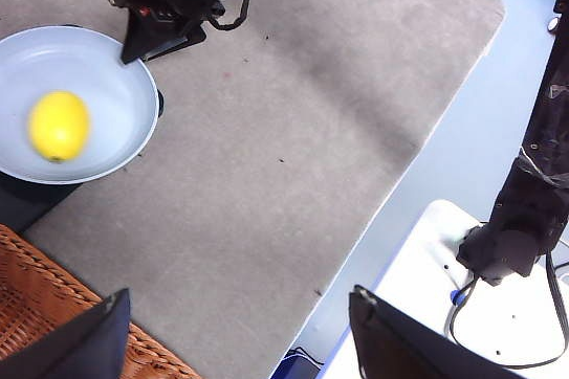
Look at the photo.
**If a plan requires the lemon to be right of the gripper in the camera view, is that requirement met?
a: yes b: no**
b

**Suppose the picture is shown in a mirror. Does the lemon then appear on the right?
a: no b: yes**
b

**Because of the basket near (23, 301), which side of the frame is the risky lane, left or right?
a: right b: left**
b

